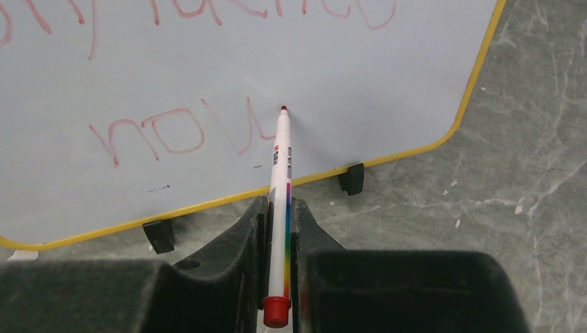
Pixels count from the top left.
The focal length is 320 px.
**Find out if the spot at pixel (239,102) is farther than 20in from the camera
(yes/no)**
No

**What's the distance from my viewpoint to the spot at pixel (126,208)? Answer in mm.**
The spot at pixel (126,208) sits about 220mm away.

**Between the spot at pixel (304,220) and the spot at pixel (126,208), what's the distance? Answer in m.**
Roughly 0.160m in a straight line.

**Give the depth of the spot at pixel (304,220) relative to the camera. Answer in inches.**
Roughly 4.5in.

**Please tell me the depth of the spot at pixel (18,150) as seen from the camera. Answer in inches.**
I'd say 6.8in.

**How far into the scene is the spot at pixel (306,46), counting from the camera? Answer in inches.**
7.3in or so.

